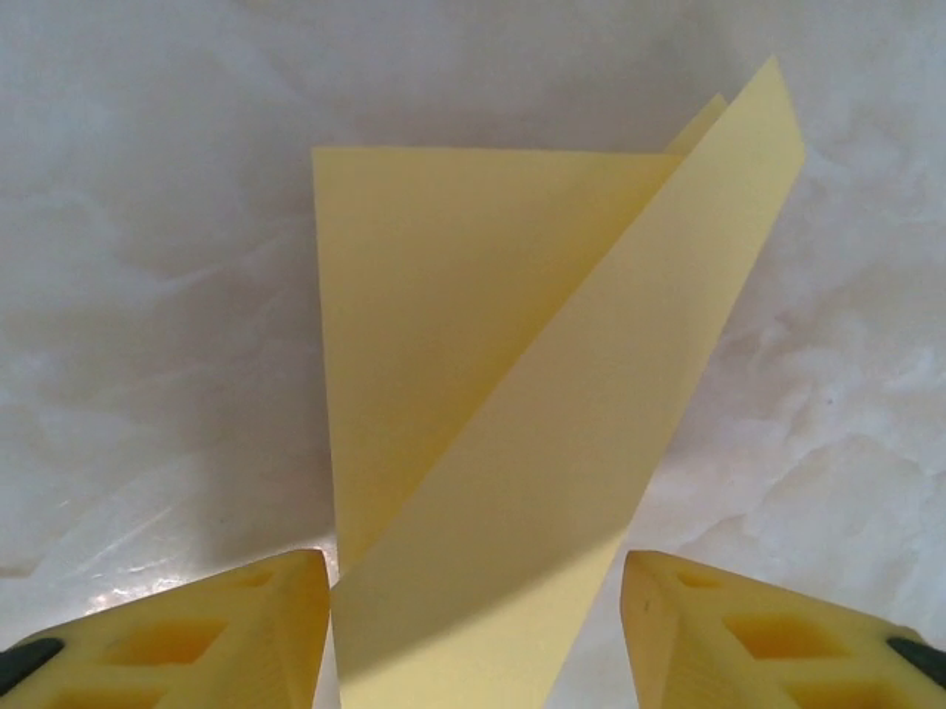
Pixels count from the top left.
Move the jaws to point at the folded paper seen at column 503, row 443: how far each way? right: 0.4 cm / up: 2.4 cm
